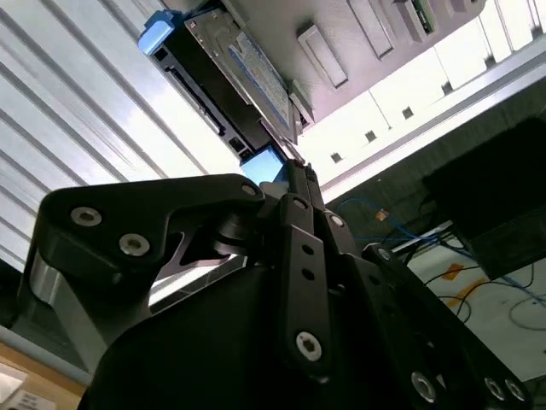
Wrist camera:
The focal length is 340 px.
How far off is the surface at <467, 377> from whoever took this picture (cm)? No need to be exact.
Approximately 8 centimeters.
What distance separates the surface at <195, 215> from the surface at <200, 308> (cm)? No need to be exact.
Approximately 3 centimeters.
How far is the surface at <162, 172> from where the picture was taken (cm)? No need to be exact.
Approximately 36 centimeters.
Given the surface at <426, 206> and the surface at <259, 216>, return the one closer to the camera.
The surface at <259, 216>.
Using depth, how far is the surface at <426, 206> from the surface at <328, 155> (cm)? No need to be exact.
Approximately 111 centimeters.
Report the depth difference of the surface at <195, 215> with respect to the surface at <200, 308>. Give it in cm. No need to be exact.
Approximately 3 centimeters.
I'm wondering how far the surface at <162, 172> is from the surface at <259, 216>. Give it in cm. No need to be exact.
Approximately 27 centimeters.
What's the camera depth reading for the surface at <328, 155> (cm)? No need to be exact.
Approximately 35 centimeters.
